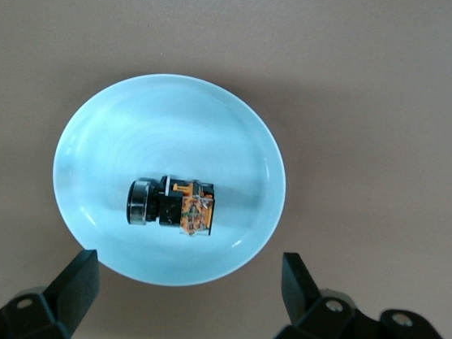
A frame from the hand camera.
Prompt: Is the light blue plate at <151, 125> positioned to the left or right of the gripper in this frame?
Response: left

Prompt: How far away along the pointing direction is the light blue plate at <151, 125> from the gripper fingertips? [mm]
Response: 97 mm

